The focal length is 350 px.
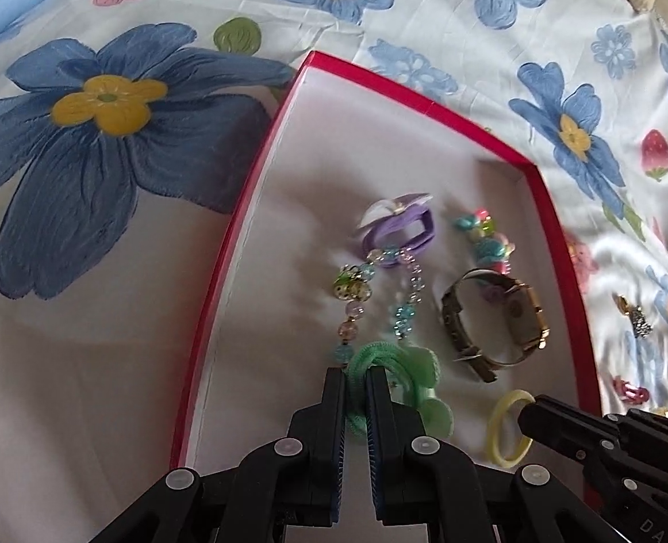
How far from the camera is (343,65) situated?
8.79 inches

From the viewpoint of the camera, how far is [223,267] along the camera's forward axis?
0.117m

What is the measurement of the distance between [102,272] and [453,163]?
0.241 metres

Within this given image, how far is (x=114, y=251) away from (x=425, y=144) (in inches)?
8.56

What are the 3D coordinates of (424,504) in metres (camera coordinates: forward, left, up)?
(0.062, -0.019, -0.050)

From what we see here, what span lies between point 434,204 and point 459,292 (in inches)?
2.50

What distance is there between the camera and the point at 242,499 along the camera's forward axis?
0.194 feet

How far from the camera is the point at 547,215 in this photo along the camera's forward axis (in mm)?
242

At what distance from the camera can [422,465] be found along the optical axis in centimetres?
7.0

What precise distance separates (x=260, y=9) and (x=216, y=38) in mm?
77

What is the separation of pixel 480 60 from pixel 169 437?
0.538 m

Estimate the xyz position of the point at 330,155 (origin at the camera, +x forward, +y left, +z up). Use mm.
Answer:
(203, 2, 69)

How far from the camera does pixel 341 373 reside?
0.114 m

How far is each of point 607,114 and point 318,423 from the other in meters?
0.703

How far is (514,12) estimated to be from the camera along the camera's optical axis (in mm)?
359

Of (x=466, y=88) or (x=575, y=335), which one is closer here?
(x=575, y=335)

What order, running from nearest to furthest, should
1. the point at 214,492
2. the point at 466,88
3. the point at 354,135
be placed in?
the point at 214,492, the point at 354,135, the point at 466,88

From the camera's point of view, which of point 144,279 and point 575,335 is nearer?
point 144,279

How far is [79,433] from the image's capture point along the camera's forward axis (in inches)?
4.01

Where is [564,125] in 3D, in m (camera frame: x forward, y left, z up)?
(0.446, -0.363, 0.240)

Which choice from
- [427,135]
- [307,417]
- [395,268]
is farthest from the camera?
[427,135]

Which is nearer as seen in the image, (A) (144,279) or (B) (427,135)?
(A) (144,279)

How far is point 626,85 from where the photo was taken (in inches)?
16.23
